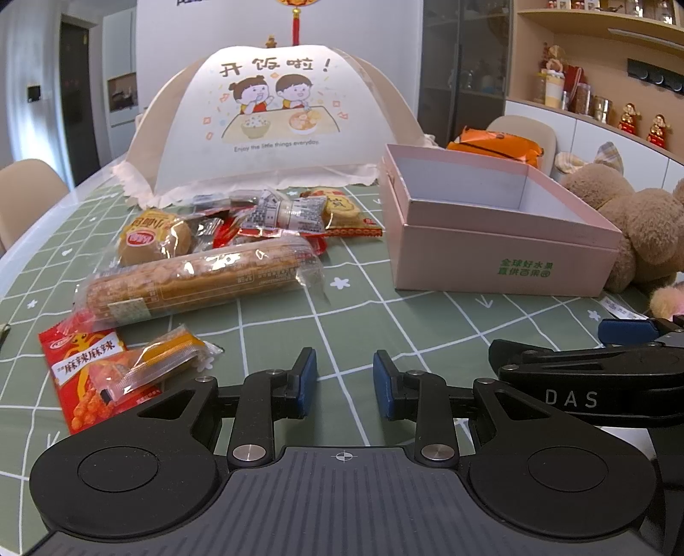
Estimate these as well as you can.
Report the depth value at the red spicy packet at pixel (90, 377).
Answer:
13.3 cm
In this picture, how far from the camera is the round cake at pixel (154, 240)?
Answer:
23.1 cm
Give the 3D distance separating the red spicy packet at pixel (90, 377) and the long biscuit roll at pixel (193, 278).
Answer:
9.2 cm
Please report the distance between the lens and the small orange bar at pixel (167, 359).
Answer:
14.7 cm
